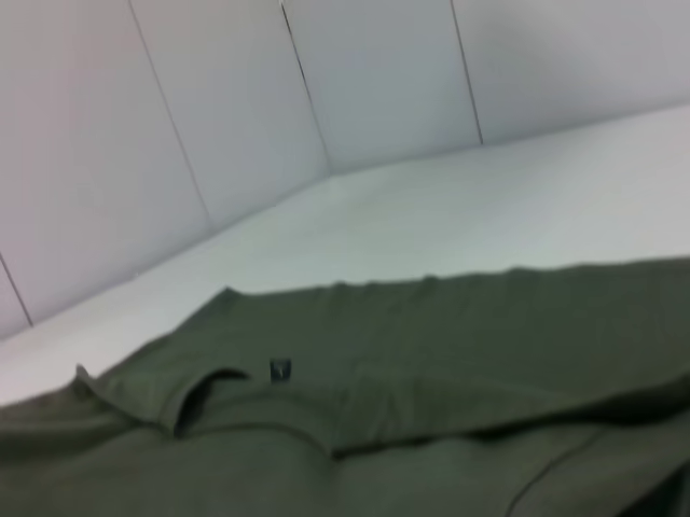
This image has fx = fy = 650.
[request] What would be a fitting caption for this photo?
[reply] Dark green garment on a white surface
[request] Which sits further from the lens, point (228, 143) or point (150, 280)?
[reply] point (228, 143)
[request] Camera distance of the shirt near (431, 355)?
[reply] 46.9cm
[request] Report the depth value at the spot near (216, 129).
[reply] 128.2cm
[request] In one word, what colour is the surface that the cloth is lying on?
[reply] White
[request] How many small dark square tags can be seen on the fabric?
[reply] There is one small dark square tag.
